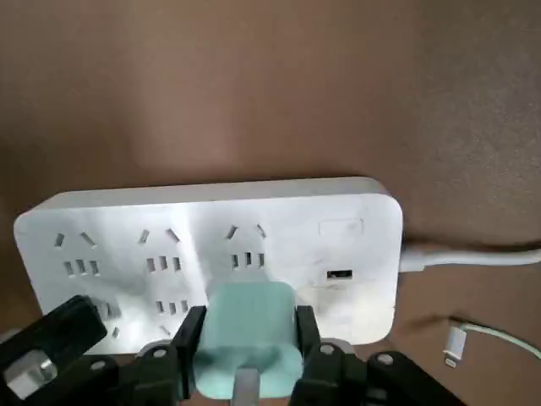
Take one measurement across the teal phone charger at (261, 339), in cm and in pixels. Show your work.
True size ≈ 3.7 cm
Edges: (199, 341), (296, 339)
Apparent size = √((296 − 199)² + (341 − 339)²) = 97 px
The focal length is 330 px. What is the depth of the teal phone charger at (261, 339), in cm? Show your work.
Depth = focal length × true size ÷ apparent size = 330 × 3.7 ÷ 97 = 12.6 cm
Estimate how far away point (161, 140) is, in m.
0.163
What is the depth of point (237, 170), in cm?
16.9
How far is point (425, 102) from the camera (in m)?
0.159
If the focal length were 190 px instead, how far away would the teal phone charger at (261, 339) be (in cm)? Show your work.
Depth = focal length × true size ÷ apparent size = 190 × 3.7 ÷ 97 = 7.2 cm
